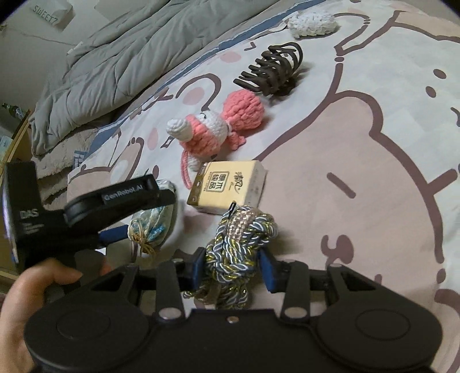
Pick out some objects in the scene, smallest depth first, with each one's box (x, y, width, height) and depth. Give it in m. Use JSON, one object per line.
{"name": "yellow tissue pack", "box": [187, 161, 80, 53], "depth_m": 0.214}
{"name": "pink crochet doll", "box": [167, 89, 97, 100], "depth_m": 0.215}
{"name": "dark brown hair clip", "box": [233, 42, 70, 54], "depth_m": 0.227}
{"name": "gray blanket", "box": [30, 0, 247, 155], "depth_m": 0.477}

